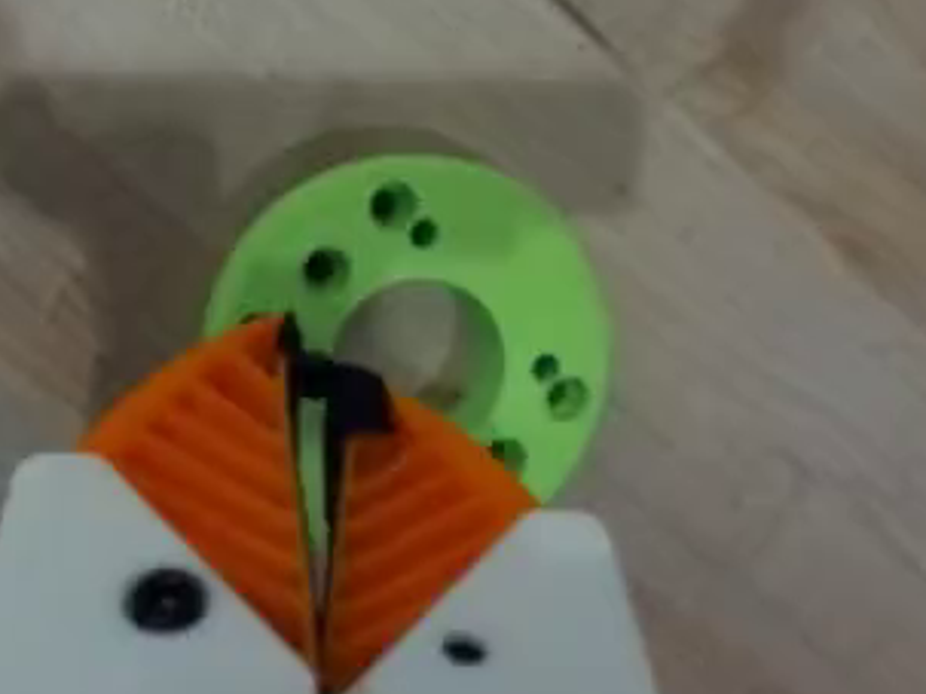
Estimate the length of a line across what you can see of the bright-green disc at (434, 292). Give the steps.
Real size ≈ 8.2 cm
Endpoints: (268, 210), (610, 379)
Apparent size = √((610 - 268)² + (379 - 210)²) = 381 px
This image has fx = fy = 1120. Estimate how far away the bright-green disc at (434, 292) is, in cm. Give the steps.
Distance from the camera = focal length · real size / apparent size = 1120 · 8.2 / 381 = 24.1 cm
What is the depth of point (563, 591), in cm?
15.7
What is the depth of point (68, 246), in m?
0.23
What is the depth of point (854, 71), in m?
0.26
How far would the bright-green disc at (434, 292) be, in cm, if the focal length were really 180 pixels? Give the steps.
Distance from the camera = focal length · real size / apparent size = 180 · 8.2 / 381 = 3.9 cm
